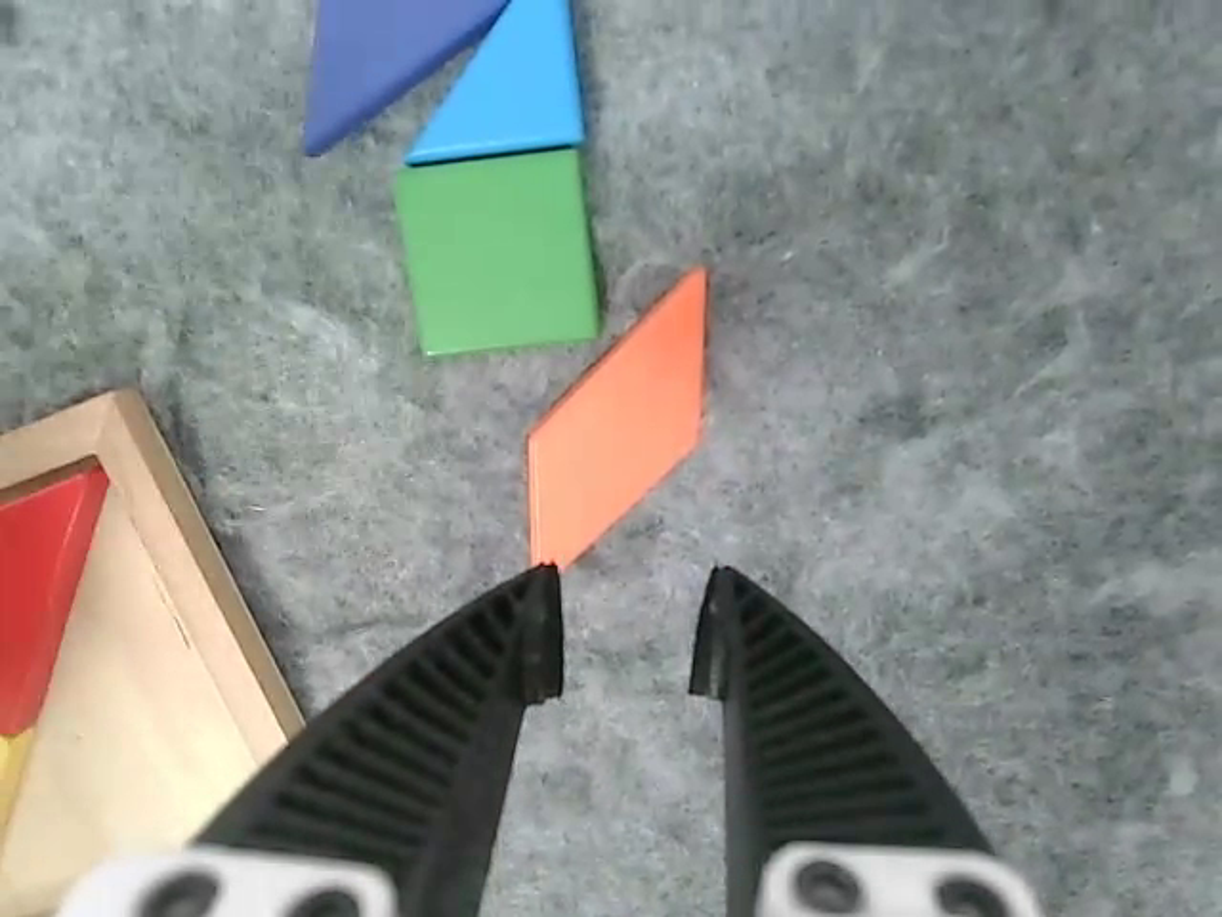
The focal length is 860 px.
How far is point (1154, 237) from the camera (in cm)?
16.8
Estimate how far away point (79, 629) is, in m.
0.20
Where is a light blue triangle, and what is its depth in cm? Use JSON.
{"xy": [516, 100], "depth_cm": 16.2}
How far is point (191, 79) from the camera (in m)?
0.17
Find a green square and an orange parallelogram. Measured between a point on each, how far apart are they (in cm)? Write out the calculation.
Green square: at (493, 228), depth ≈ 16.5 cm
Orange parallelogram: at (621, 428), depth ≈ 17.4 cm
Gap in the image plane ≈ 4.5 cm
Depth gap = 17.4 − 16.5 = 0.9 cm
Total distance = √(gap in the image plane² + depth gap²) = √(4.5² + 0.9²) = 4.6 cm
